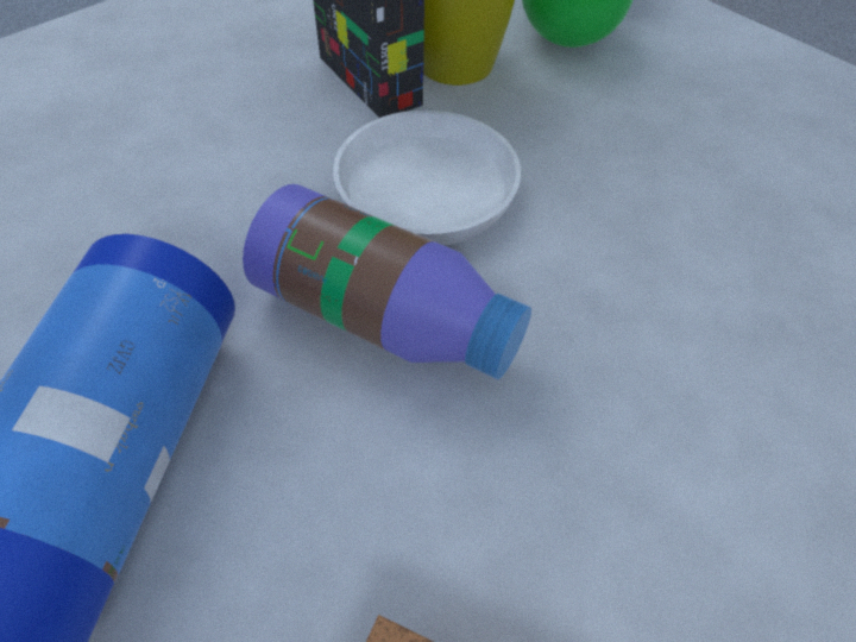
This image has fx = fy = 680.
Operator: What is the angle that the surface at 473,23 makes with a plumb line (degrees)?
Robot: 9
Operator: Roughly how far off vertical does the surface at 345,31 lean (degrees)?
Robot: 0
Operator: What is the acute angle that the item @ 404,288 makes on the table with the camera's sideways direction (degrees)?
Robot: 30
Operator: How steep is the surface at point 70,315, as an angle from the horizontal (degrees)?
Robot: 12
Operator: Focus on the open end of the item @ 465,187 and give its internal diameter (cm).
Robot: 8.6
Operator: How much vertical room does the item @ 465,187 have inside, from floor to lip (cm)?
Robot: 1.2
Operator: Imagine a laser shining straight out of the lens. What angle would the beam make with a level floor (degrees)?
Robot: 53
